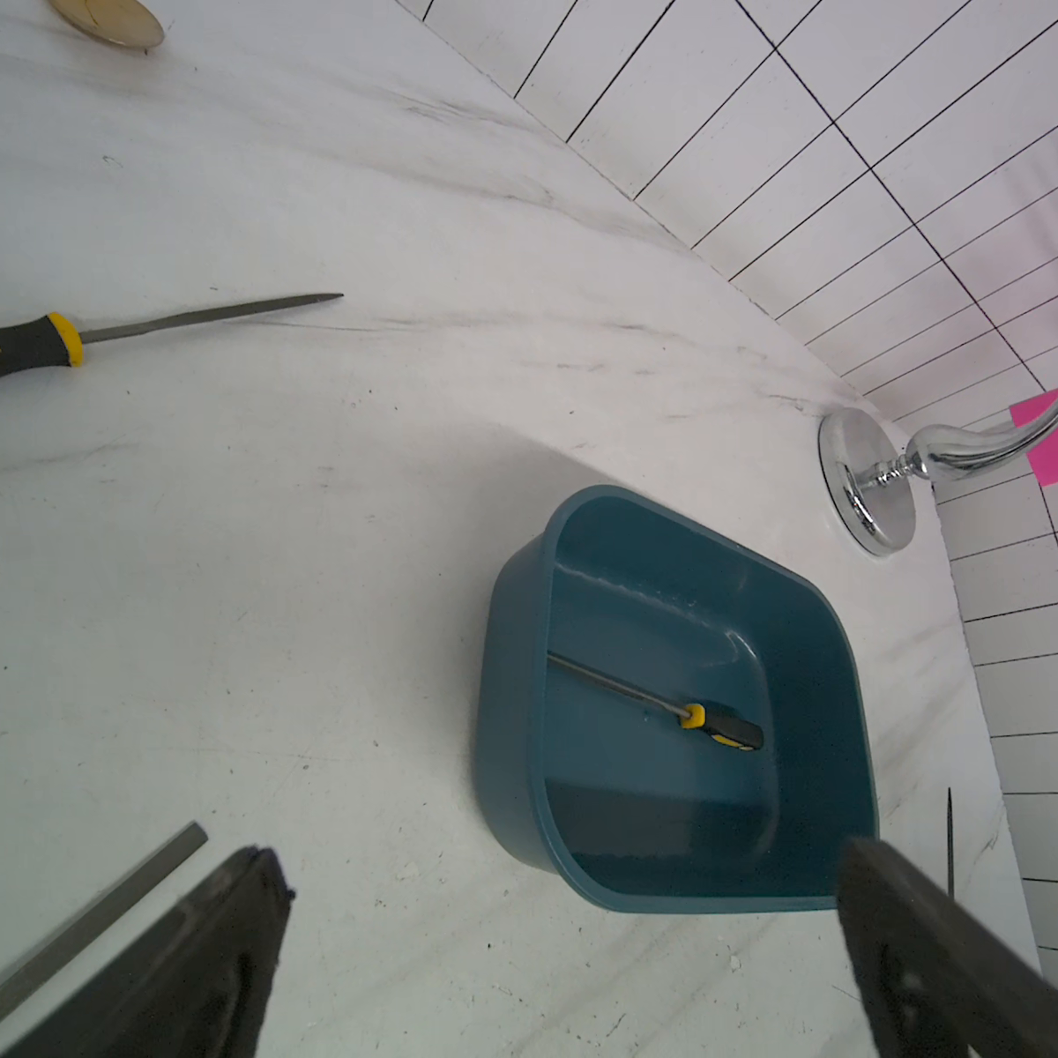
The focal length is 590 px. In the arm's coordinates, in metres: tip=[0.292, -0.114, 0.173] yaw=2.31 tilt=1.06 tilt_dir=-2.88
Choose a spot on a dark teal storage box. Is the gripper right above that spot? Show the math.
Dark teal storage box: at (669, 824)
Spot straight below the gripper: (252, 838)
Offset right in the image ~ 0.214 m
Offset up in the image ~ 0.002 m
Image right, in the arm's axes = (cos(yaw), sin(yaw)) = (cos(2.31), sin(2.31)) = (-0.674, 0.739)
Image up, in the arm's axes = (-sin(yaw), cos(yaw)) = (-0.739, -0.674)
Move = offset right * image right + offset up * image up = 0.214 * (-0.674, 0.739) + 0.002 * (-0.739, -0.674) = (-0.146, 0.157) m
Goal = tip + move = (0.292, -0.114) + (-0.146, 0.157) = (0.146, 0.043) m
Length of the move = sqrt((-0.146)**2 + 0.157**2) = 0.214 m
Lined up (within 0.02 m)? 0.214 >= 0.02, so no
